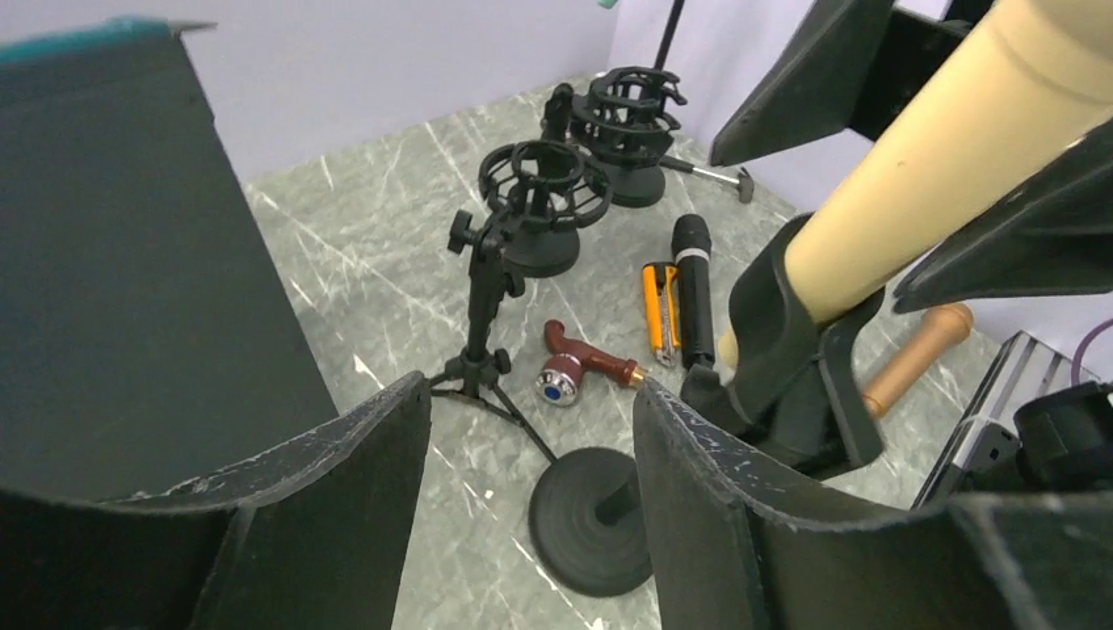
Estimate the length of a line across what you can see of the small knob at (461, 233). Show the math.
Real size: about 2.6 cm
Edge pixels: (459, 254), (464, 212)
Apparent size = sqrt((464 - 459)^2 + (254 - 212)^2) = 42 px
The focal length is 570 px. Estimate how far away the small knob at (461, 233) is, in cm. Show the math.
Depth = focal length * real size / apparent size = 570 * 2.6 / 42 = 35.3 cm
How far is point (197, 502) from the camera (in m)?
0.063
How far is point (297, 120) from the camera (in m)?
0.629
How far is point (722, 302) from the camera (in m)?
0.637
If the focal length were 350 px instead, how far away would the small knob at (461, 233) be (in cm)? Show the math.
Depth = focal length * real size / apparent size = 350 * 2.6 / 42 = 21.7 cm
